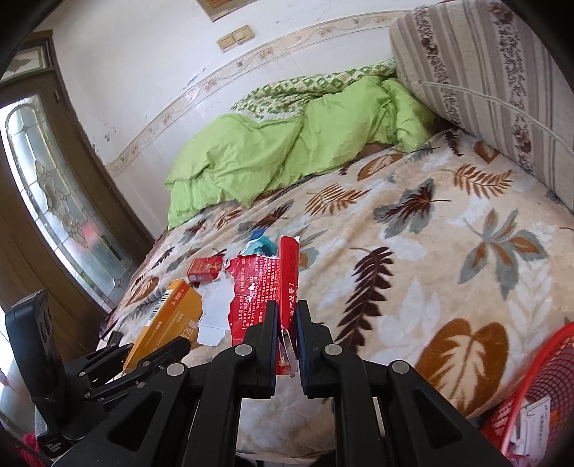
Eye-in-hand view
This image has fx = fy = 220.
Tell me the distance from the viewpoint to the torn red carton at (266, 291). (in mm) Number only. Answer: 130
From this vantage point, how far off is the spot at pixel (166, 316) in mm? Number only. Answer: 166
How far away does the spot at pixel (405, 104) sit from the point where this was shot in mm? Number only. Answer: 469
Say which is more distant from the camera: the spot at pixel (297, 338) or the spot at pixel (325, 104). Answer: spot at pixel (325, 104)
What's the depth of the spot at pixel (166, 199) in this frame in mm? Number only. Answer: 1174
